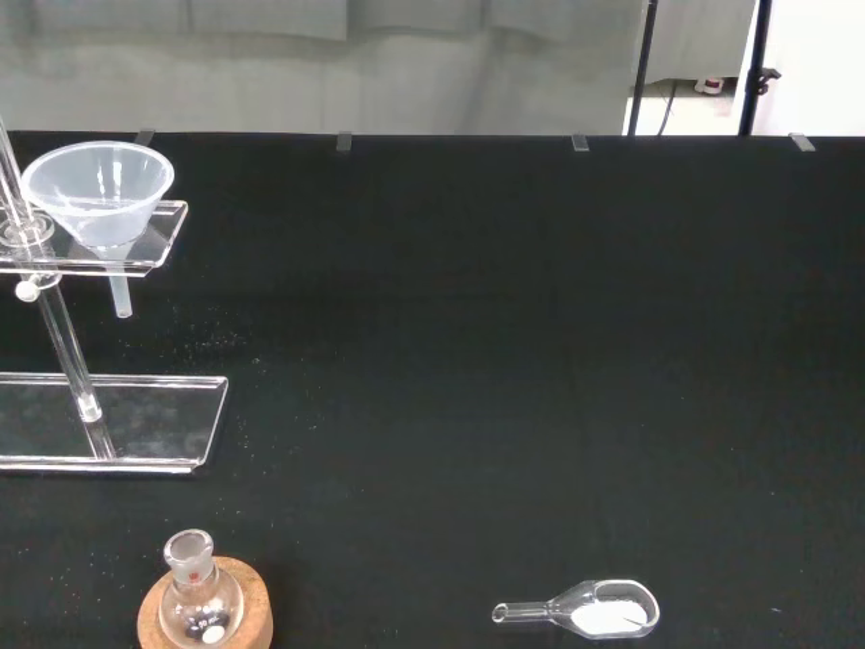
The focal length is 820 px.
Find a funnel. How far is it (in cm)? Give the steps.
Pixel: (97, 192)
Edges: (57, 150), (149, 221)
Span in pixels = sqrt((149 - 57)^2 + (221 - 150)^2) = 116 px
True span ≈ 7.7 cm
Distance from the camera = focal length * true span / span in pixels = 820 * 7.7 / 116 = 54.4 cm
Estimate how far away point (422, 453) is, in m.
0.65
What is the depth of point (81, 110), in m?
1.43
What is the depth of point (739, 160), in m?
1.03
